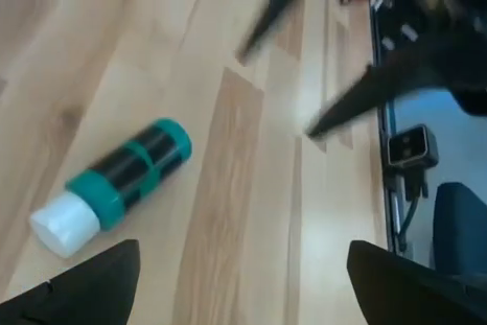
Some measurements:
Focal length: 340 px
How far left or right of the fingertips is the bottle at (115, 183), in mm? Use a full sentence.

Relative to the jaws, the side-to-side position of the bottle at (115, 183) is 66 mm to the left.

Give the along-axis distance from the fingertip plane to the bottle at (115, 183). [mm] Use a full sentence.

Measured along the approach axis, the fingertips are short of the bottle at (115, 183) by 73 mm.

